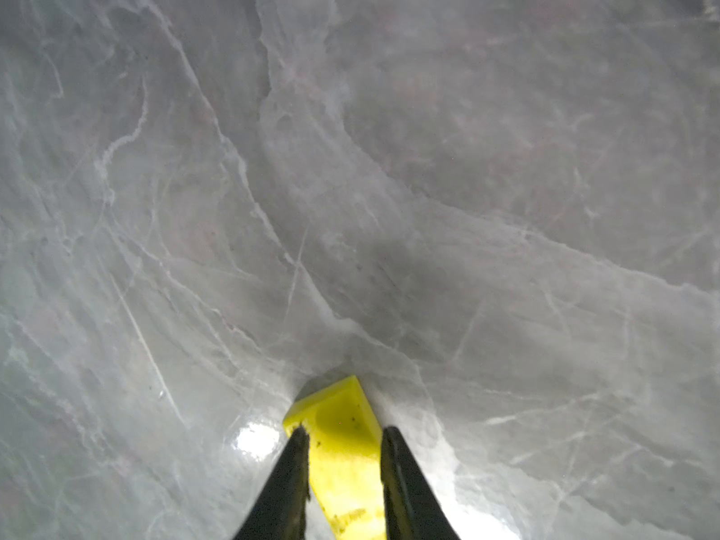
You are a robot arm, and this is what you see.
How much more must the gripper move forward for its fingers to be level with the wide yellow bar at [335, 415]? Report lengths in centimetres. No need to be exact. 1
